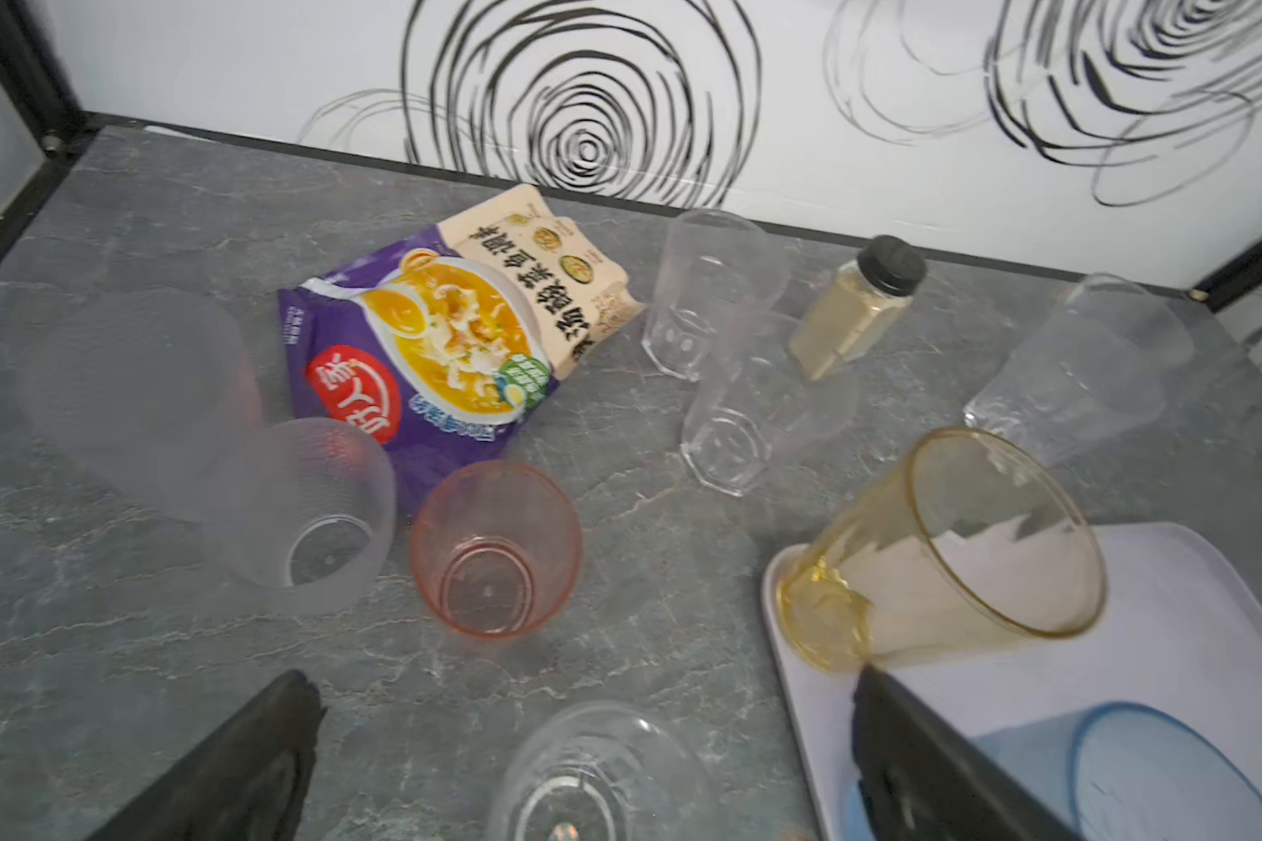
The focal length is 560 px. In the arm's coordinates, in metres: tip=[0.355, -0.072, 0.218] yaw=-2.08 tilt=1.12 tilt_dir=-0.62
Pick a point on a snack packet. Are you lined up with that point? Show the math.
Snack packet: pixel (433, 337)
Where the gripper would land, going straight down: (483, 779)
Error right in the image ≈ -0.056 m
Error up in the image ≈ 0.223 m
Image right, in the arm's axes = (cos(yaw), sin(yaw)) = (cos(-2.08), sin(-2.08)) = (-0.487, -0.873)
Image up, in the arm's axes = (-sin(yaw), cos(yaw)) = (0.873, -0.487)
Move = error right × image right + error up × image up = -0.056 × (-0.487, -0.873) + 0.223 × (0.873, -0.487) = (0.222, -0.060) m
Goal = tip + move = (0.355, -0.072) + (0.222, -0.060) = (0.577, -0.132) m
Distance to move = √(0.222² + (-0.060)²) = 0.230 m
Lined up (within 0.02 m)? 0.230 ≥ 0.02, so no
